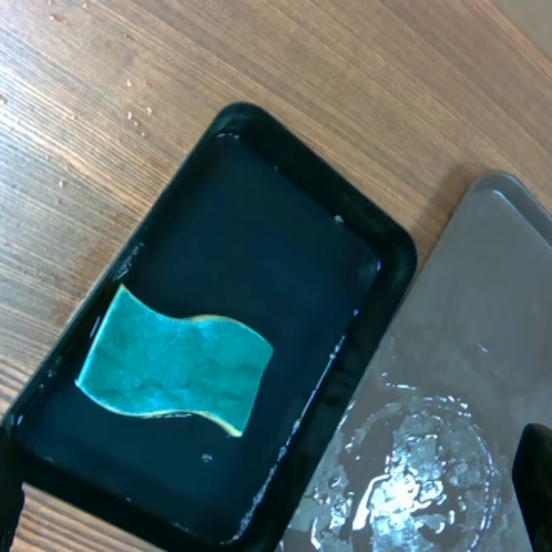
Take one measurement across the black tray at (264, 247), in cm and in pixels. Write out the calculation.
Real size ≈ 29.2 cm
Edge pixels: (111, 522), (347, 182)
Size in the image = √((347 - 111)² + (522 - 182)²) = 414 px
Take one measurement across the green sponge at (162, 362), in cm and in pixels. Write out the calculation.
Real size ≈ 10.8 cm
Edge pixels: (93, 341), (256, 391)
Size in the image = √((256 - 93)² + (391 - 341)²) = 170 px
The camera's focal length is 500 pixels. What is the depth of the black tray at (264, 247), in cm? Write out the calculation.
Distance = focal length · real size / size in the image = 500 · 29.2 / 414 = 35.3 cm
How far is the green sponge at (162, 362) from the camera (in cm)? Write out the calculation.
Distance = focal length · real size / size in the image = 500 · 10.8 / 170 = 31.8 cm
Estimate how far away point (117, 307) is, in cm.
29.8
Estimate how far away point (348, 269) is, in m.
0.400
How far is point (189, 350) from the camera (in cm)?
31.7
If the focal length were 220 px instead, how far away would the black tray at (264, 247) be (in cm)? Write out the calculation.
Distance = focal length · real size / size in the image = 220 · 29.2 / 414 = 15.5 cm
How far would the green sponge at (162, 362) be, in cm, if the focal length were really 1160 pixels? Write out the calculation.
Distance = focal length · real size / size in the image = 1160 · 10.8 / 170 = 73.7 cm
